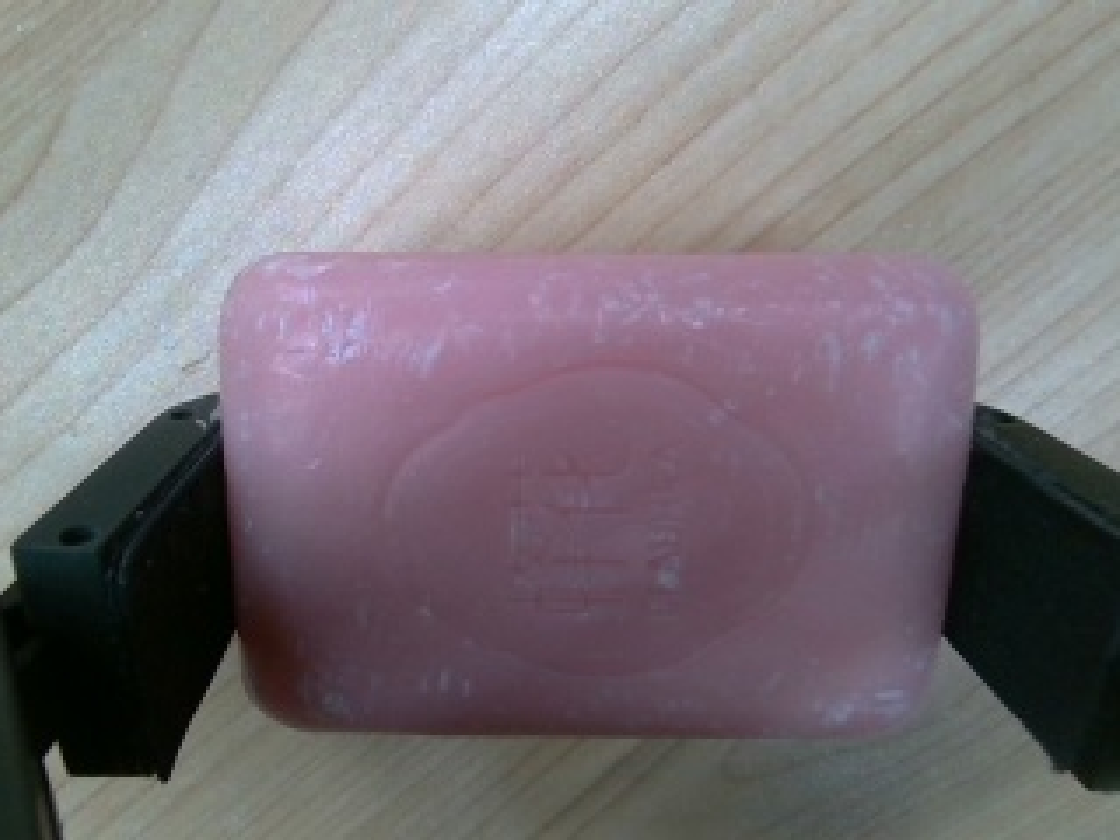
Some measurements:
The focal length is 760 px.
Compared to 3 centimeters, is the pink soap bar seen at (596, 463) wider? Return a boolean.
True
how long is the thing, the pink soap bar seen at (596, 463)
6.8 centimeters
